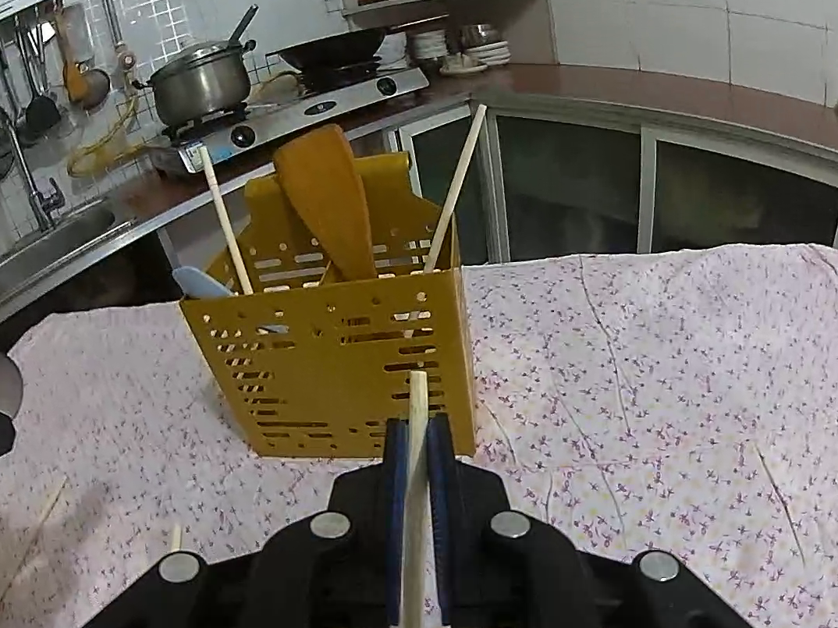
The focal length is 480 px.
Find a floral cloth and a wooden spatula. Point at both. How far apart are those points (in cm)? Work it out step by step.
Floral cloth: at (733, 409), depth ~ 26.3 cm
Wooden spatula: at (317, 174), depth ~ 27.1 cm
Difference across the image ~ 30.5 cm
Depth difference = 27.1 - 26.3 = 0.8 cm
Total distance = sqrt(difference across the image**2 + depth difference**2) = sqrt(30.5**2 + 0.8**2) = 30.5 cm
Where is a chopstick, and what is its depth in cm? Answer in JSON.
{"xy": [473, 139], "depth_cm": 26.7}
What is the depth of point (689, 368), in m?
0.30
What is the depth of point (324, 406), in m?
0.28
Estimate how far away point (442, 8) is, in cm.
157.1
